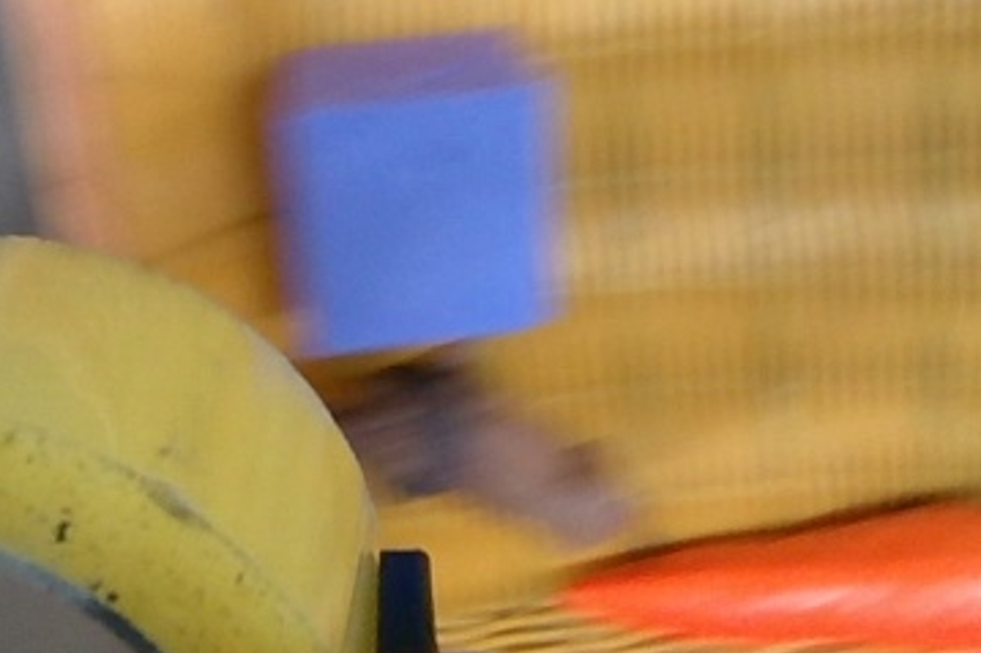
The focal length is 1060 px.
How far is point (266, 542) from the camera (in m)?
0.113
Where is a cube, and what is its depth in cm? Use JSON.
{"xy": [411, 146], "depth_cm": 24.0}
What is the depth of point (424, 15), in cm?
29.2
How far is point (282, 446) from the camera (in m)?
0.132
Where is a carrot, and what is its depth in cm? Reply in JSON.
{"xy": [952, 575], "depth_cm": 30.7}
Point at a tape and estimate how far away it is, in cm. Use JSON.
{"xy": [34, 405], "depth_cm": 10.6}
